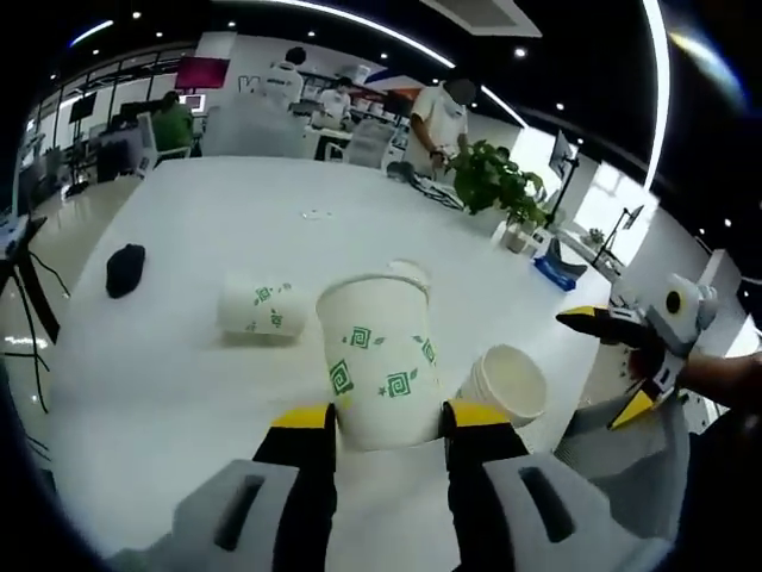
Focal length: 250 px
Question: Were the potted plant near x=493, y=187 and the white paper cup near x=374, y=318 swapped, would the camera then see the white paper cup to the right or left of the potted plant?
Answer: Right.

Question: Which word wrongly describes where the white paper cup is relative to the potted plant, right or left?
Answer: Right.

